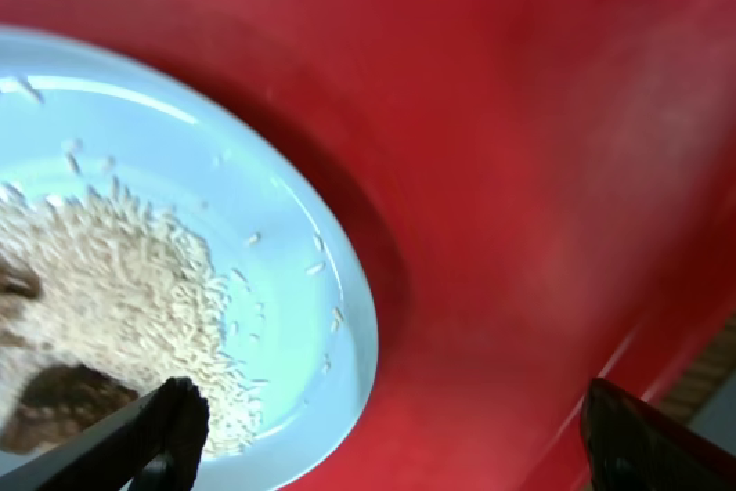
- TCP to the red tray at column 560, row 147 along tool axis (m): 0.069
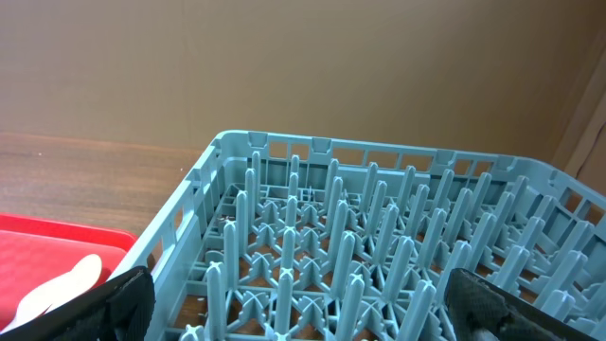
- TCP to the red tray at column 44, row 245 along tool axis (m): 0.202
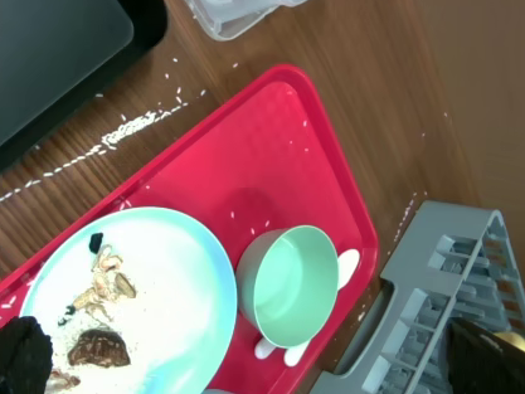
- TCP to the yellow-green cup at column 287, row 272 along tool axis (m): 0.279
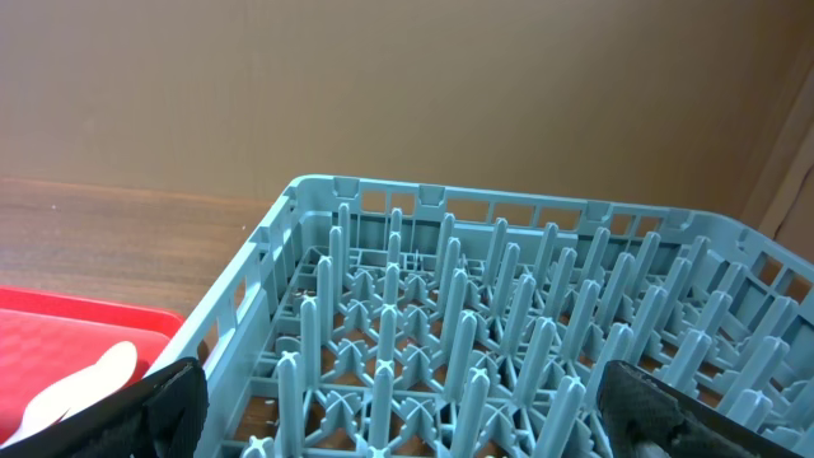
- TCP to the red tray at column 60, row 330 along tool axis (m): 0.202
